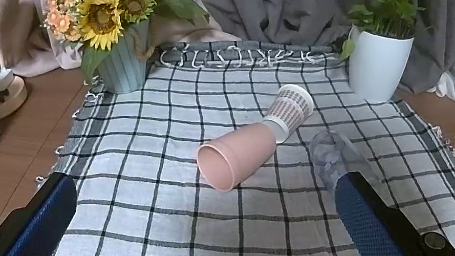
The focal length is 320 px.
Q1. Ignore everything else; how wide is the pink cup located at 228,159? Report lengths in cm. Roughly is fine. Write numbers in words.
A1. seven centimetres

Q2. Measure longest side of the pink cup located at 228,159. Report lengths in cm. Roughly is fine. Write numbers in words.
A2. twelve centimetres

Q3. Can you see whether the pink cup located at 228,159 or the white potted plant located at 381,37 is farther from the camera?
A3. the white potted plant

